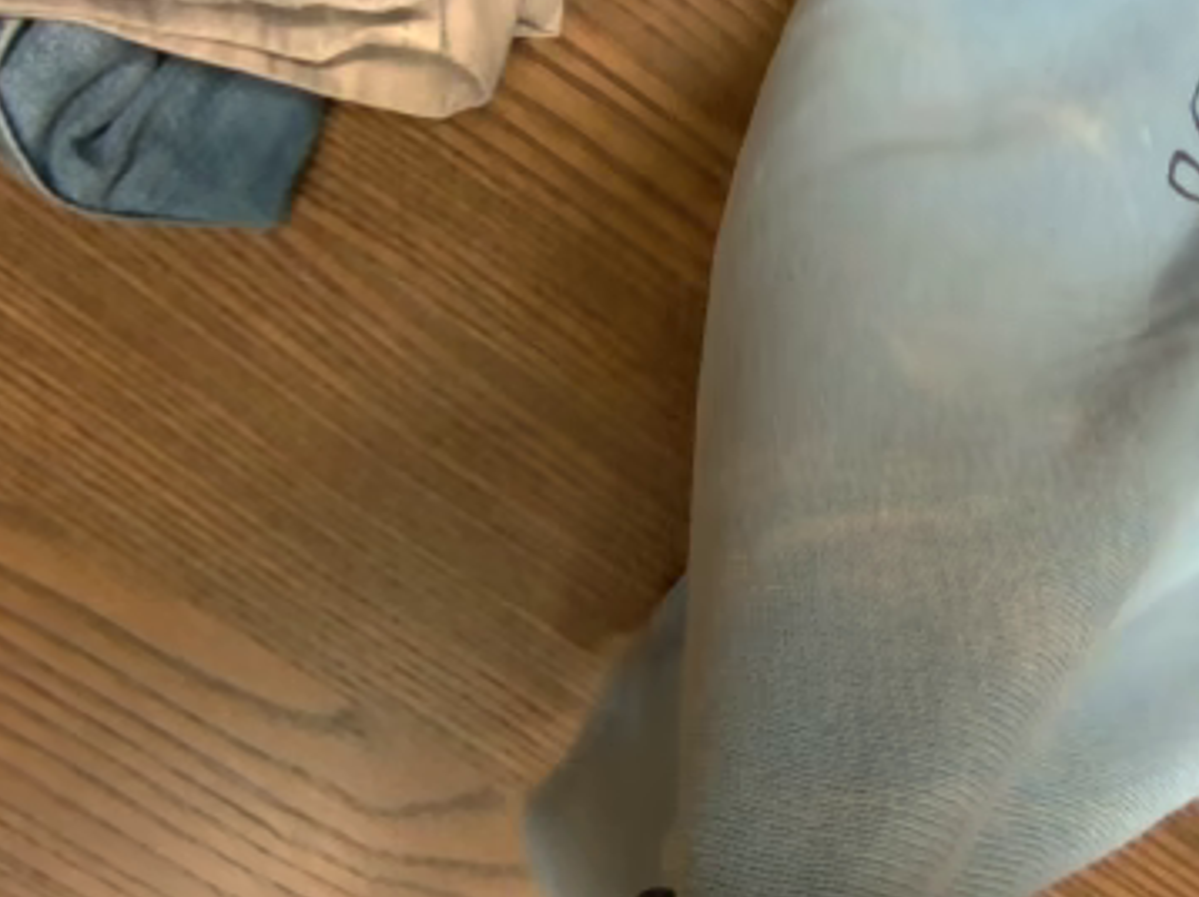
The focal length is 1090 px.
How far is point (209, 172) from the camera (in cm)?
22.1
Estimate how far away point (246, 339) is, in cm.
24.7
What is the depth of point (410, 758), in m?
0.268
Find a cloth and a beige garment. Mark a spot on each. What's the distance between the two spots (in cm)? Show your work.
Cloth: pixel (142, 132), depth: about 20.8 cm
Beige garment: pixel (380, 31), depth: about 19.5 cm
Offset in the image plane: about 5.2 cm
Depth offset = 20.8 - 19.5 = 1.3 cm
Straight-line distance = sqrt(offset in the image plane^2 + depth offset^2) = sqrt(5.2^2 + 1.3^2) = 5.4 cm
